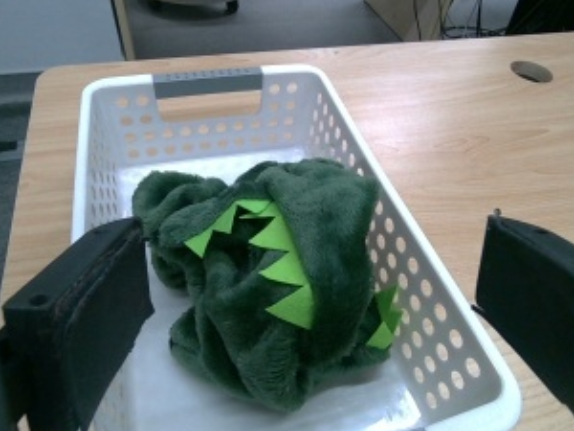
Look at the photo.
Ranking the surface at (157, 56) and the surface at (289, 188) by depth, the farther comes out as the surface at (157, 56).
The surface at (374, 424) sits 22.4 cm from the camera.
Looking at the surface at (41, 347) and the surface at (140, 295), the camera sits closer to the surface at (41, 347).
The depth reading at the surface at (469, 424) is 15.9 cm.
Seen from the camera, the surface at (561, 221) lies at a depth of 34.2 cm.
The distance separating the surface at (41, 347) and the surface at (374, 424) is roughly 20.5 cm.
